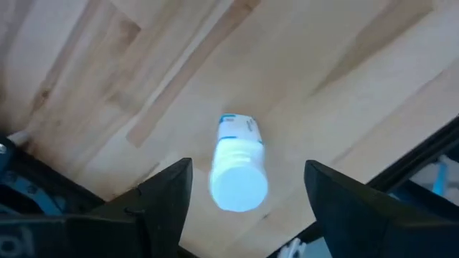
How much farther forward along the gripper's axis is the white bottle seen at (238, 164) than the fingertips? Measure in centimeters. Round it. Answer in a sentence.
Along the gripper's pointing direction, the white bottle seen at (238, 164) lies ahead of the fingertips by 4 cm.
